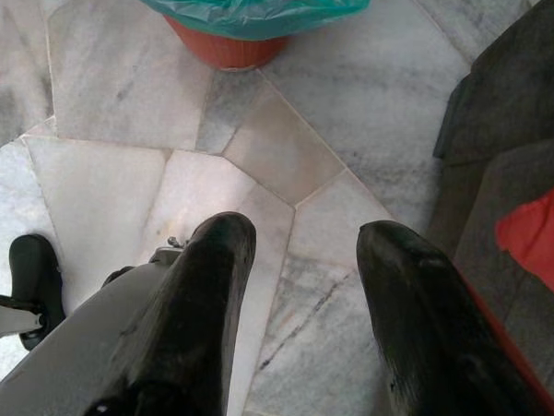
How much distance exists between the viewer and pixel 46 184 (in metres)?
0.622

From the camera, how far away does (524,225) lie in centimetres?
27.7

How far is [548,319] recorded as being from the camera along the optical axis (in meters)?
0.287

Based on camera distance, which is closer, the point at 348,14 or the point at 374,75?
the point at 348,14

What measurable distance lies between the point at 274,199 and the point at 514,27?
1.414ft

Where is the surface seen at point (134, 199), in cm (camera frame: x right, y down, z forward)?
(-24.3, -1.4, 63.0)

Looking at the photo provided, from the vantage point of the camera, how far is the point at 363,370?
2.167 feet

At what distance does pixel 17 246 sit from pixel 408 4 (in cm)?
78.5

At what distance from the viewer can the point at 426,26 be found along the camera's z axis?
2.141 feet

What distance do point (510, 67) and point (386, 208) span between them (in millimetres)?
279

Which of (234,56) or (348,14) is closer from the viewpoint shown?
(348,14)

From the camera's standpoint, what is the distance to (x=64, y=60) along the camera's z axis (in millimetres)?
618

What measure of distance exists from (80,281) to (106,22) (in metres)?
0.440

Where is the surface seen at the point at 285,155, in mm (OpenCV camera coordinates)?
(15, -91, 642)

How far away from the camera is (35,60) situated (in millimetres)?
616

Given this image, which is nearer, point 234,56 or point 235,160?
point 234,56

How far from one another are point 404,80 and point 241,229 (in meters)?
0.649

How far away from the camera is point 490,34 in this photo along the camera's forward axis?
0.662 meters

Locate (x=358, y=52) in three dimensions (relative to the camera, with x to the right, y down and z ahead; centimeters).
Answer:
(14.2, -27.3, 64.5)

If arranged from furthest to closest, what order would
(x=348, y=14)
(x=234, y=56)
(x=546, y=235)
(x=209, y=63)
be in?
(x=209, y=63) → (x=234, y=56) → (x=348, y=14) → (x=546, y=235)

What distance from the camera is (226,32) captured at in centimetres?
37.1

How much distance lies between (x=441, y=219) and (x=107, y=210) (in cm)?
55.3

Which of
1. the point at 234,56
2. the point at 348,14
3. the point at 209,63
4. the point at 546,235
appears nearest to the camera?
the point at 546,235
